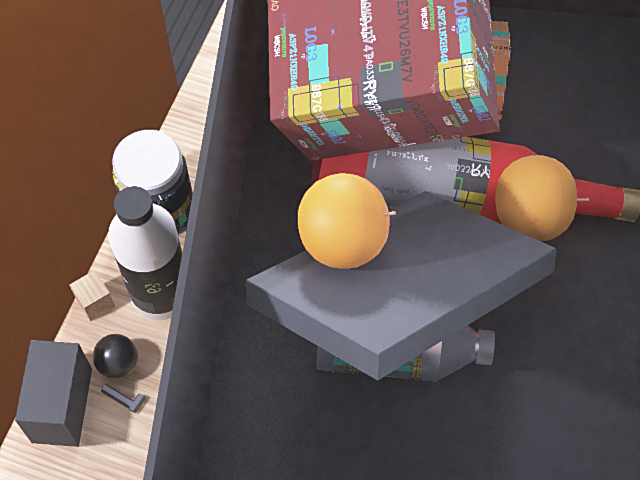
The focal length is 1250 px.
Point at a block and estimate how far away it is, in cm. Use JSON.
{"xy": [92, 295], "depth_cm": 112.3}
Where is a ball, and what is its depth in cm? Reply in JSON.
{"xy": [115, 356], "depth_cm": 109.0}
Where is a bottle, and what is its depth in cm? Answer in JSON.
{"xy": [146, 252], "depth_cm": 102.9}
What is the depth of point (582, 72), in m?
1.25
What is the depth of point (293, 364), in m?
1.12
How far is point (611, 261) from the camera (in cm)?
116.3
